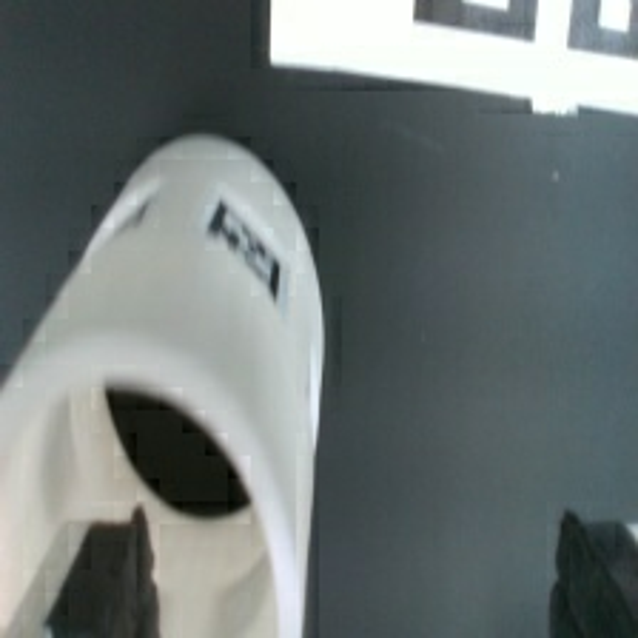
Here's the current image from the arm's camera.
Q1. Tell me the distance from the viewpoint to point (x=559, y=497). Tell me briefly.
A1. 20.1 cm or so.

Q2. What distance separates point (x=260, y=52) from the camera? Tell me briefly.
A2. Approximately 16.4 cm.

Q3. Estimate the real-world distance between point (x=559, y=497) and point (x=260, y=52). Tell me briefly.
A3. Around 16.6 cm.

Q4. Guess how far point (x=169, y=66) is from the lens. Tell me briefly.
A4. It's about 16.2 cm away.

